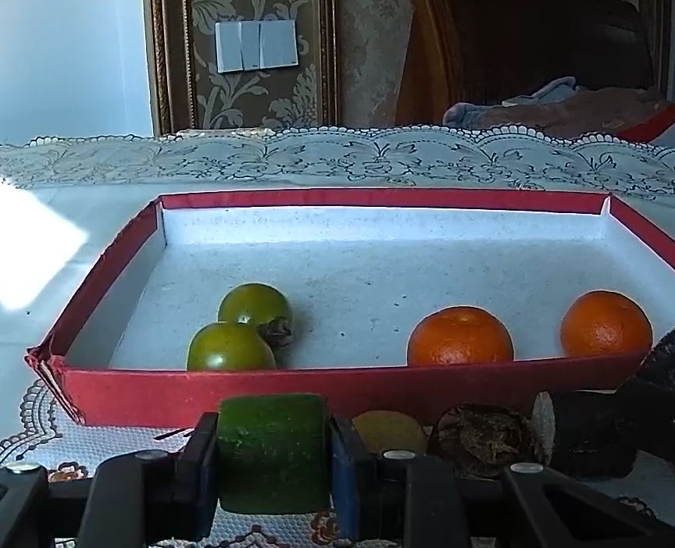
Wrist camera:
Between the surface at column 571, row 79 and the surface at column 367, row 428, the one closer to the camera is the surface at column 367, row 428.
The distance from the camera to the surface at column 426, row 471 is 9.5 cm.
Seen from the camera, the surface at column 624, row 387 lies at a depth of 14.5 cm.
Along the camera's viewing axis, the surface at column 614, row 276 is 33.9 cm out.
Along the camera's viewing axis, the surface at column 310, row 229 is 37.4 cm out.
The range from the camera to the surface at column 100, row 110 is 85.4 cm.
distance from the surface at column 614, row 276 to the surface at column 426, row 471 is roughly 29.3 cm
